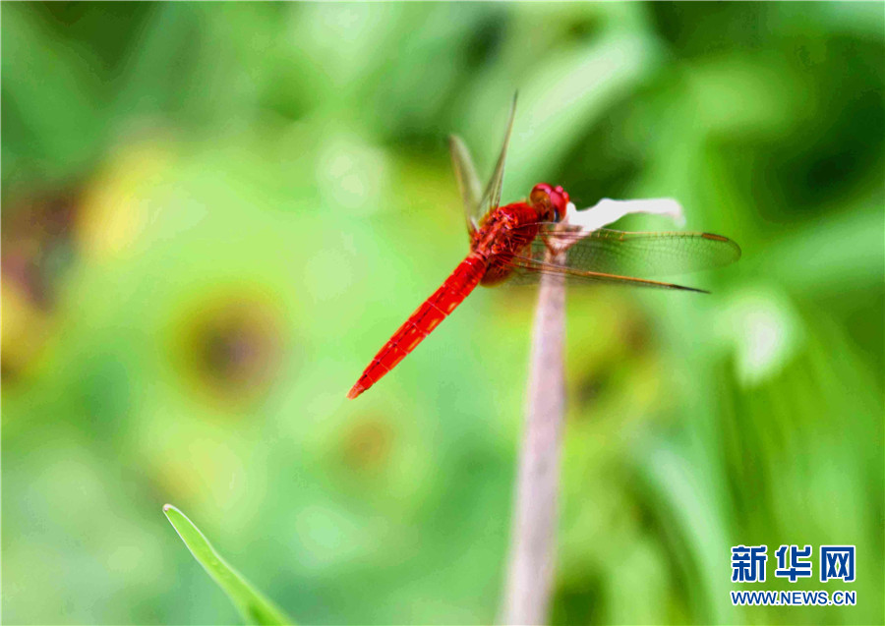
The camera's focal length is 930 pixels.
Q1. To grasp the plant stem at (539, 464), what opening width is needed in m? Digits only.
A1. 0.004

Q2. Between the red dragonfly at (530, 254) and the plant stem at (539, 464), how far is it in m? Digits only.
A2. 0.030

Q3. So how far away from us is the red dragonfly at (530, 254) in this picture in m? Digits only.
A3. 0.116

